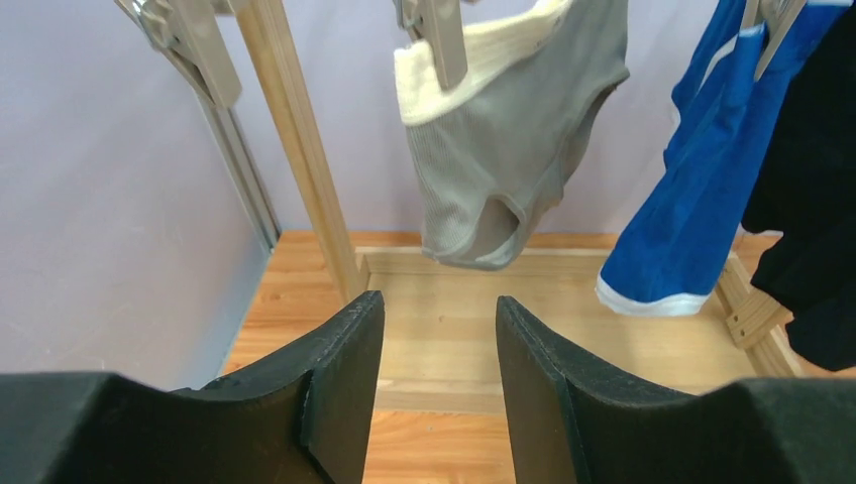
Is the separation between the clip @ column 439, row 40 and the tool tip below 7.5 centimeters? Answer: nope
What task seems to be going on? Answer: A gripper seems to be hanging up or taking down fabric items held by clips.
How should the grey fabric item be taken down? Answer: Hold the fabric gently and open its clip before pulling, so it doesn't stretch or snag.
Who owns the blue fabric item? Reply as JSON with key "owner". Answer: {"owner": "can't tell from the photo"}
